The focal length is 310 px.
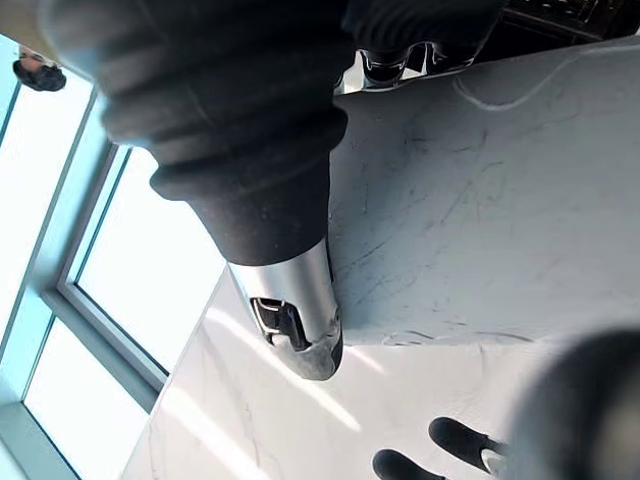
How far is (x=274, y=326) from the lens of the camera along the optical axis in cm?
7.6

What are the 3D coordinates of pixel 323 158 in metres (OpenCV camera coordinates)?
(0.001, -0.016, 0.062)

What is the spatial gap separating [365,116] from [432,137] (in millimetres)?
18

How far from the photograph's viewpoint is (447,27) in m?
0.072

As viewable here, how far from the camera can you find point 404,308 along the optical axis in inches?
3.53

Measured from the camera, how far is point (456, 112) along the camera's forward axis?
0.079m

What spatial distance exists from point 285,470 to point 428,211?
0.749 meters

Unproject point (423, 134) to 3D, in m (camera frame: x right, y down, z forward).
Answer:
(0.026, -0.027, 0.081)

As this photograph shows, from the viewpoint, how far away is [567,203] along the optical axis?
3.08 inches

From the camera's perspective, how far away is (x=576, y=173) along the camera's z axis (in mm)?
77

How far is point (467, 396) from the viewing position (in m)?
0.534

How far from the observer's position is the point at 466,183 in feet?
0.271

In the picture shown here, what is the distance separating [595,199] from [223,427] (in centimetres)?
81.4

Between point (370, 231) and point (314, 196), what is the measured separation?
1.08 inches

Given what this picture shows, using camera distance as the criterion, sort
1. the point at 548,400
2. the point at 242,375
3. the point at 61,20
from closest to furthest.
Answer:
the point at 61,20 → the point at 548,400 → the point at 242,375

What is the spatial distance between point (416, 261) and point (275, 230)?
0.043 m

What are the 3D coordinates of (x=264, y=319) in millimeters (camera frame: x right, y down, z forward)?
(-14, 20, 75)

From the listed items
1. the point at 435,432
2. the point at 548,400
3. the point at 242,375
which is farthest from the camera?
the point at 242,375

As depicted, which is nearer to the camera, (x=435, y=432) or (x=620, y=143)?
(x=620, y=143)

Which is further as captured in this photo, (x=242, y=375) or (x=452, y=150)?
(x=242, y=375)

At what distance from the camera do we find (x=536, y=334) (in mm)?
85

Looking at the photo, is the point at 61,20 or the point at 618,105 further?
the point at 618,105

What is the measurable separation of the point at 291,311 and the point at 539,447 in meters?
0.058
